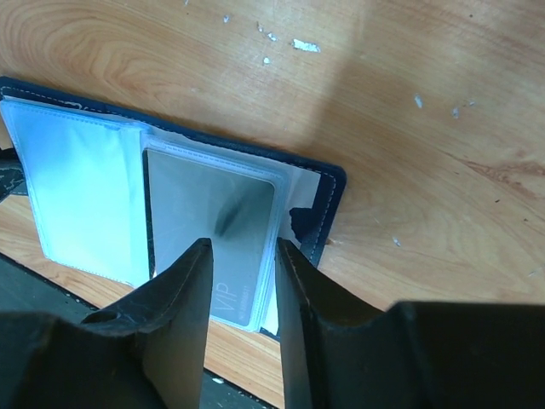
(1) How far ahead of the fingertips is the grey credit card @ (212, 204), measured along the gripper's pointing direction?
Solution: 1.6 cm
